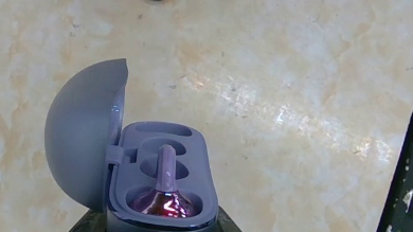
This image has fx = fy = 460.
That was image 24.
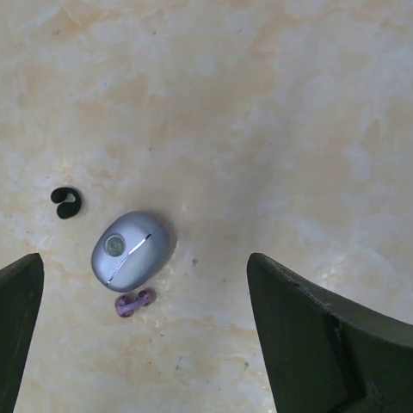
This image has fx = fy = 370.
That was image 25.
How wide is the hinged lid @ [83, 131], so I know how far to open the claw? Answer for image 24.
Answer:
1.8 cm.
